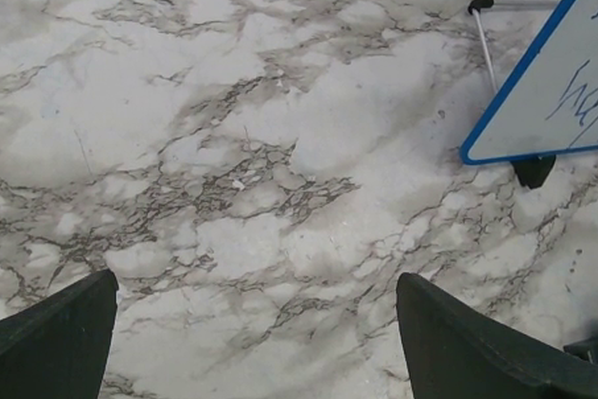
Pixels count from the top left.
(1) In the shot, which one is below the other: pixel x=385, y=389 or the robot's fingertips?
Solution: Pixel x=385, y=389.
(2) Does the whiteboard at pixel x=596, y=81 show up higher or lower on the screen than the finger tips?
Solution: Higher.
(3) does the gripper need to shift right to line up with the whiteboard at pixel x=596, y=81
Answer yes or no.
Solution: Yes.
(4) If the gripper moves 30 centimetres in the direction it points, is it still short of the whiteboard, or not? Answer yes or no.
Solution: No.
